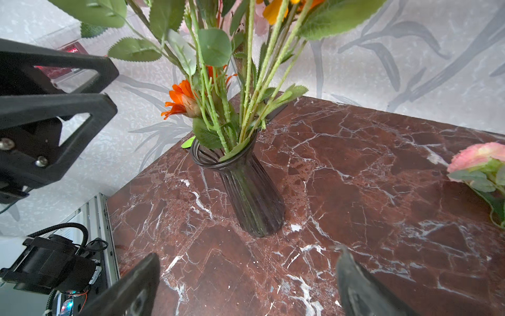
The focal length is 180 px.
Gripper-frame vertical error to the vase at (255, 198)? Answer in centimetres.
Move 8.9 centimetres down.
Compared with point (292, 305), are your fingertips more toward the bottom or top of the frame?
The fingertips are nearer the top of the frame than point (292, 305).
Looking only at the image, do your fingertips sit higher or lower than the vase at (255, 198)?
In the image, the fingertips appear lower than the vase at (255, 198).
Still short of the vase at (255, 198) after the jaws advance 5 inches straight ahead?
Yes
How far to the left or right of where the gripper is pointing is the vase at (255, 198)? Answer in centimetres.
1.1 centimetres to the right, more or less.
